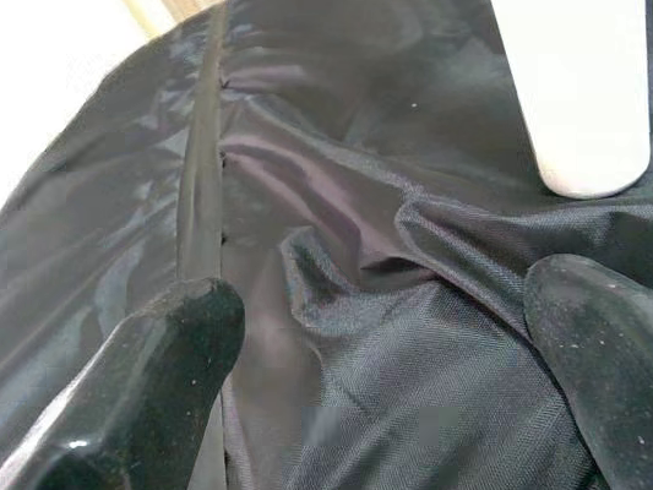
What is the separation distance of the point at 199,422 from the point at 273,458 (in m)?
0.044

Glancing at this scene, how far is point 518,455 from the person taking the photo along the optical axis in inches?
3.76

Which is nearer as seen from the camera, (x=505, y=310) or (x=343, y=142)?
(x=505, y=310)

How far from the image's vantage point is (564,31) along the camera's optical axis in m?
0.104

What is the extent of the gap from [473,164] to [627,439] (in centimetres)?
9.8

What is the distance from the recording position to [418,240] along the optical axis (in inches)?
5.42

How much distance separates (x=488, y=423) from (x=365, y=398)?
1.13 inches

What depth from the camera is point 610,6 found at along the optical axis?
0.099m

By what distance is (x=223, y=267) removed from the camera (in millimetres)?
183

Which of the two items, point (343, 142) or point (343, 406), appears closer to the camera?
point (343, 406)

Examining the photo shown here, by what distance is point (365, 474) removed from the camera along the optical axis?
10.8 cm

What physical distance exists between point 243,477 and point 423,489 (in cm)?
4.6

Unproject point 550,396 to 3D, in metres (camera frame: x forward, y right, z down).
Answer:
(0.099, 0.045, 0.030)

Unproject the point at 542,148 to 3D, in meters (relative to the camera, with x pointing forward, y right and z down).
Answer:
(0.122, 0.054, -0.024)

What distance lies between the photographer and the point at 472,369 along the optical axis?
11.2 centimetres

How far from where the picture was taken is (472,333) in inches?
4.59

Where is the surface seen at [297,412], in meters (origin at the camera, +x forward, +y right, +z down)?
(0.126, -0.007, 0.042)

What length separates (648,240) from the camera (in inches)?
4.12

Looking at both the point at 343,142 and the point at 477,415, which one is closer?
the point at 477,415

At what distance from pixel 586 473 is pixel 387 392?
0.144 ft

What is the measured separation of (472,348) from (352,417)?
3.2 centimetres
